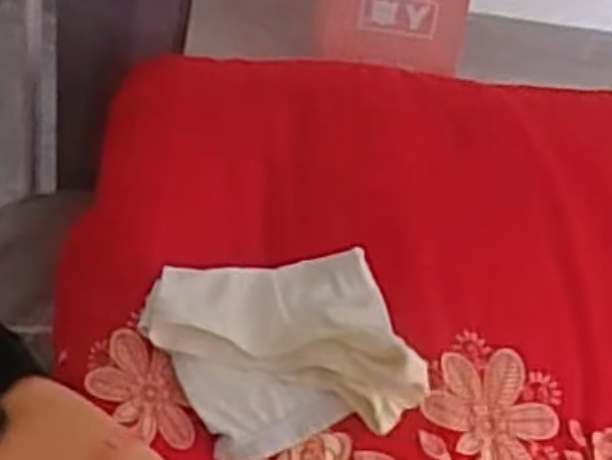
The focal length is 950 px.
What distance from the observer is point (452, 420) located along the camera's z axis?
0.545 m

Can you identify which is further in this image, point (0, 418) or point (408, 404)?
point (408, 404)

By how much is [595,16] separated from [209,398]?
1.893m

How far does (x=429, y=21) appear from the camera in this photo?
80.60 inches

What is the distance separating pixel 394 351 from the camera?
0.529 meters

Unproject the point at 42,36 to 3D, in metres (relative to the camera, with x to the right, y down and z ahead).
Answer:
(-0.232, -0.171, 0.820)

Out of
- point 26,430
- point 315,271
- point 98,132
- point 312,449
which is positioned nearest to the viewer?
point 26,430

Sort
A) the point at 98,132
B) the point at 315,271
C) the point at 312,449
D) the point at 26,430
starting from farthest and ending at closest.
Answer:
the point at 98,132 > the point at 315,271 > the point at 312,449 > the point at 26,430

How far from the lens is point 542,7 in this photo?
84.86 inches

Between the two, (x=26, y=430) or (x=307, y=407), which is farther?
(x=307, y=407)

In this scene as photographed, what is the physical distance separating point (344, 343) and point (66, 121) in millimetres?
487

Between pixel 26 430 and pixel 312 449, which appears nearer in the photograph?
pixel 26 430

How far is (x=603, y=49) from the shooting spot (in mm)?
2300

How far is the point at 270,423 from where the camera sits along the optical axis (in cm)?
52.1

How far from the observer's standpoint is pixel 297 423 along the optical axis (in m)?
0.523

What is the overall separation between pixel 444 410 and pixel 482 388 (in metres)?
0.028

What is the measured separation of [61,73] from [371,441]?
0.513 meters

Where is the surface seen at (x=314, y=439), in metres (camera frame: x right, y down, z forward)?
(0.004, 0.115, 0.527)

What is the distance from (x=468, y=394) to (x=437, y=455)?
42 mm

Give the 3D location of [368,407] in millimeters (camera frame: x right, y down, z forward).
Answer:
(34, 97, 530)

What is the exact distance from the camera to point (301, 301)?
0.570m

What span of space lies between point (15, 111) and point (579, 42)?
130.8 centimetres

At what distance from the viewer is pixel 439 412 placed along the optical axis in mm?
547
